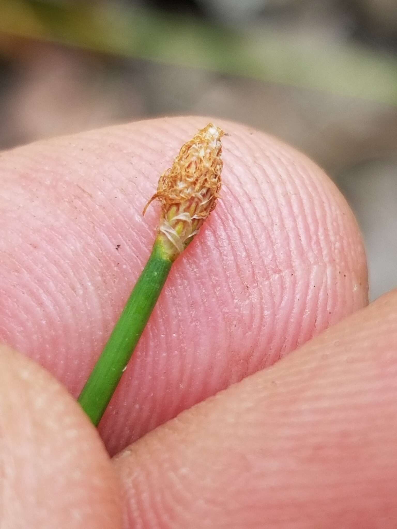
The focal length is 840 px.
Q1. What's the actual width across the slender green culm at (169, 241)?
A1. Approximately 1 mm.

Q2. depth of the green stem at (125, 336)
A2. 36 mm.

